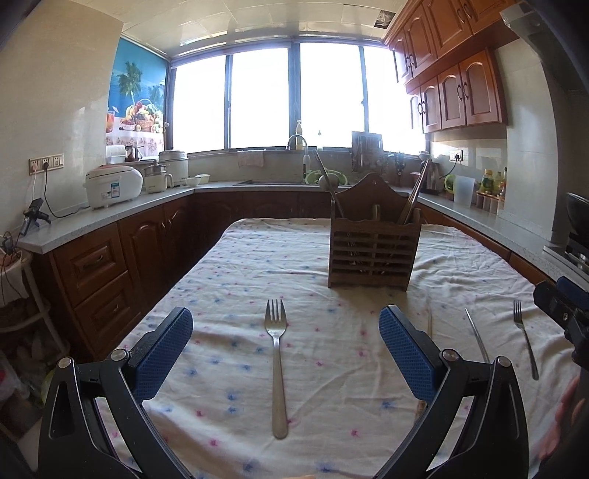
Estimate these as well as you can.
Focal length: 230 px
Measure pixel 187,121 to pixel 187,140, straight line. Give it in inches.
8.7 inches
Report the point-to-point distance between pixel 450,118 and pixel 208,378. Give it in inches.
66.3 inches
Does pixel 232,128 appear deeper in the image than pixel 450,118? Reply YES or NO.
YES
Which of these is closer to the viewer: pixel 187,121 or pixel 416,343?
pixel 416,343
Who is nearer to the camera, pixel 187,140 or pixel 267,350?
pixel 267,350
